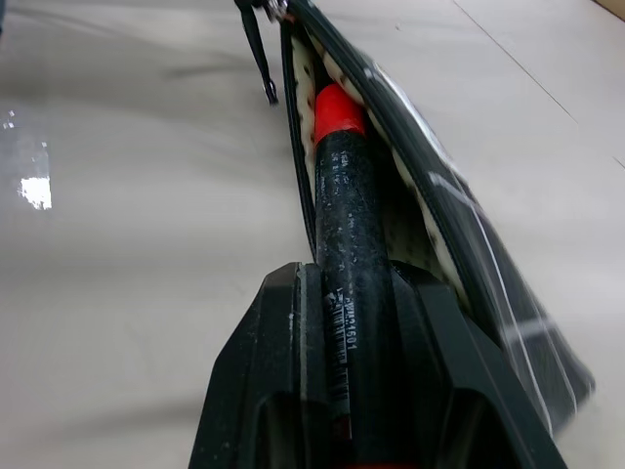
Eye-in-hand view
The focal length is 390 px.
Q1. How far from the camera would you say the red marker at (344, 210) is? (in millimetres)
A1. 96 millimetres.

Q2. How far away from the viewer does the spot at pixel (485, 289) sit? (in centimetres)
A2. 8.2 centimetres.

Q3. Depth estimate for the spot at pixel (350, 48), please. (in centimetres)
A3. 12.0 centimetres.

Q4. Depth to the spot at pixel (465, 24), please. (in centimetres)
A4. 36.5 centimetres.

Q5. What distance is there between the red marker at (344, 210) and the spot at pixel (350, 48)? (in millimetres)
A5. 57 millimetres.

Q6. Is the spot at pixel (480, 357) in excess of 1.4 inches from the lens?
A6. Yes.

